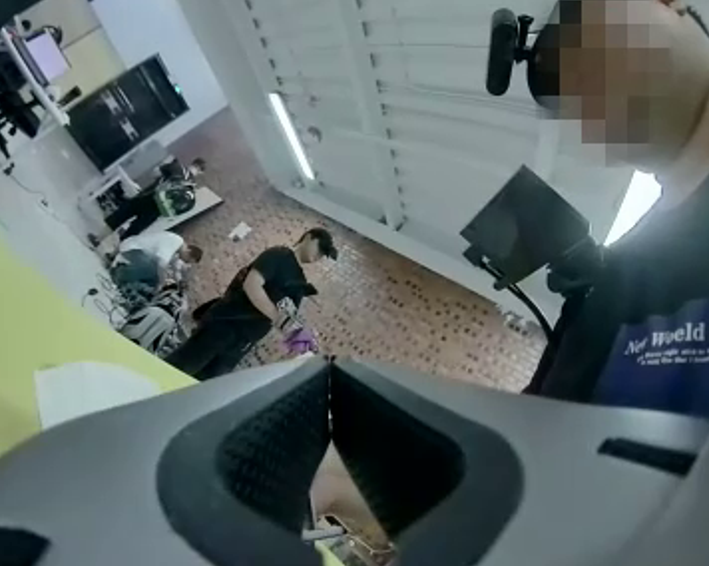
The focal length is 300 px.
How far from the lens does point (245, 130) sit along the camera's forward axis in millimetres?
3704

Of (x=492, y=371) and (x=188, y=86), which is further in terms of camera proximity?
(x=188, y=86)

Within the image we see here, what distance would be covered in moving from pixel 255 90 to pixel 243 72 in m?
0.288

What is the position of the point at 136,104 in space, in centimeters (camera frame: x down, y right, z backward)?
(-449.9, -586.5, -583.0)

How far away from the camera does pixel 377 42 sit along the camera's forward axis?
1.870 meters

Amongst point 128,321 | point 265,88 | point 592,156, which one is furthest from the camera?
point 265,88

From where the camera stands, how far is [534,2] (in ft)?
3.462

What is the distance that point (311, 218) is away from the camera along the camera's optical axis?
13.383 ft

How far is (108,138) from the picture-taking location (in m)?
5.798

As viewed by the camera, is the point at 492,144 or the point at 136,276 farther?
the point at 136,276

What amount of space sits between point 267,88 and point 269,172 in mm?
1447

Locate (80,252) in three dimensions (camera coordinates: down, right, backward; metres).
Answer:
(-0.145, -2.522, -2.163)

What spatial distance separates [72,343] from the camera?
0.342m

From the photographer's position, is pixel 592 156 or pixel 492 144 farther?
pixel 492 144

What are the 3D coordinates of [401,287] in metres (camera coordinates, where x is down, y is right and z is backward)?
(0.058, 0.489, -3.196)

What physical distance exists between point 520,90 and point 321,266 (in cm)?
271.2

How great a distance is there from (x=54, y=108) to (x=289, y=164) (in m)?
3.446

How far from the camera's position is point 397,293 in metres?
3.173

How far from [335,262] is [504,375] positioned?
2.121 metres

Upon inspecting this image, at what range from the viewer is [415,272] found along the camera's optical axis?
3.259 metres

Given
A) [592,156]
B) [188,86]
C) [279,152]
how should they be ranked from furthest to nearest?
[188,86]
[279,152]
[592,156]

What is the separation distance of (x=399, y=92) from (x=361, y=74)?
35.7 cm

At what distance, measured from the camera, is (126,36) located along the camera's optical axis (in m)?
4.085
